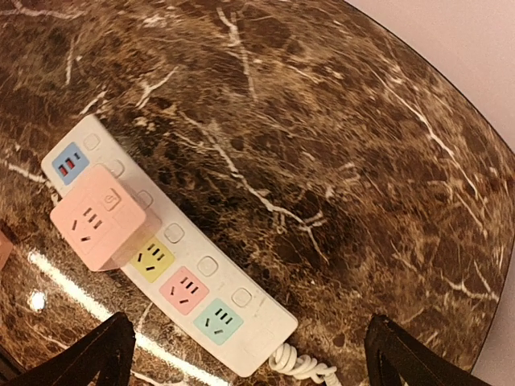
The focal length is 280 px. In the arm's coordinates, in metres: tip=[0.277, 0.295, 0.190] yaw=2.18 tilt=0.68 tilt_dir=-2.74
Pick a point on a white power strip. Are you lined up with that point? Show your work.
White power strip: pixel (228, 313)
Going straight down, the gripper lands at: (224, 288)
Gap right in the picture ≈ 0.002 m
Gap up in the picture ≈ -0.023 m
Picture right, in the arm's axes = (cos(yaw), sin(yaw)) = (cos(2.18), sin(2.18)) = (-0.572, 0.820)
Picture up, in the arm's axes = (-sin(yaw), cos(yaw)) = (-0.820, -0.572)
Move = gap right · picture right + gap up · picture up = 0.002 · (-0.572, 0.820) + (-0.023) · (-0.820, -0.572) = (0.018, 0.015) m
Target = tip + move = (0.277, 0.295) + (0.018, 0.015) = (0.295, 0.310) m
Distance to move = √(0.018² + 0.015²) = 0.023 m
Lined up (within 0.02 m)? 0.023 ≥ 0.02, so no
